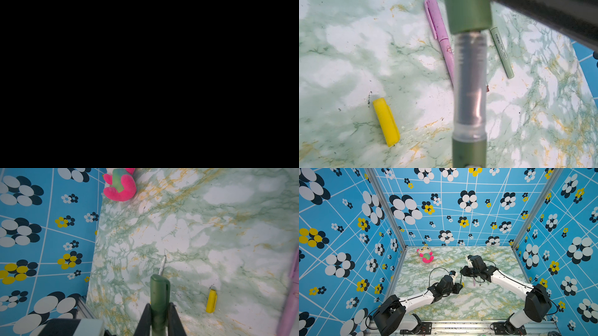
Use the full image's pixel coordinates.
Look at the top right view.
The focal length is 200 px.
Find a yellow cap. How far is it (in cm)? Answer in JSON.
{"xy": [386, 121], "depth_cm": 18.0}
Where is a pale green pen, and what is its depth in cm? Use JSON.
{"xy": [502, 51], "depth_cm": 32.5}
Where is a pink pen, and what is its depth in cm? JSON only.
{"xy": [438, 31], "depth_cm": 24.7}
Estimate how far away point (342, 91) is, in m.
0.173
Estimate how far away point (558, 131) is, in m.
0.383
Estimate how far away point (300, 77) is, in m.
0.157
